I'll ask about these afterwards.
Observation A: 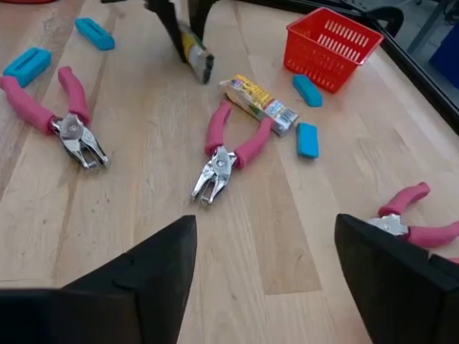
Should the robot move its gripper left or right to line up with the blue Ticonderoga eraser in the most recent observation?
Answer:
left
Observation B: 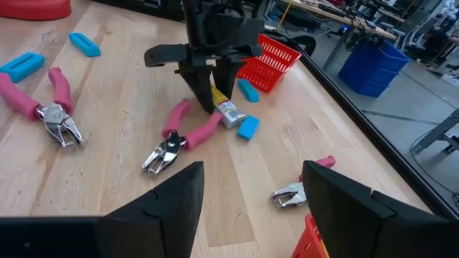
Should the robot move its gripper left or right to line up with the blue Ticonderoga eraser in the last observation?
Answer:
left
